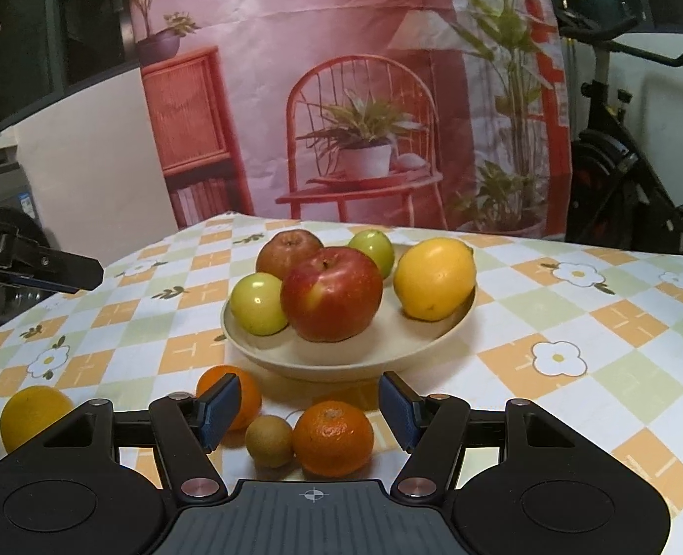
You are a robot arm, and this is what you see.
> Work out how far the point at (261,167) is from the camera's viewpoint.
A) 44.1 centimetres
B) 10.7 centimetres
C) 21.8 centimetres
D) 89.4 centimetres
D) 89.4 centimetres
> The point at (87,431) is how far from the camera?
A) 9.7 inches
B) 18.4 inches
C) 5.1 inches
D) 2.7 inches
D) 2.7 inches
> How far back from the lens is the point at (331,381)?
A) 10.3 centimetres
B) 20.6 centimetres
B) 20.6 centimetres
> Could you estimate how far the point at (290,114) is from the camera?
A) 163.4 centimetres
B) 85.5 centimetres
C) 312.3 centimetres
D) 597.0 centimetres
B) 85.5 centimetres
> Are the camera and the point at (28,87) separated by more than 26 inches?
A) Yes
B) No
A) Yes
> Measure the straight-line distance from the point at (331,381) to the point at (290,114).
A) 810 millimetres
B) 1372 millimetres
A) 810 millimetres
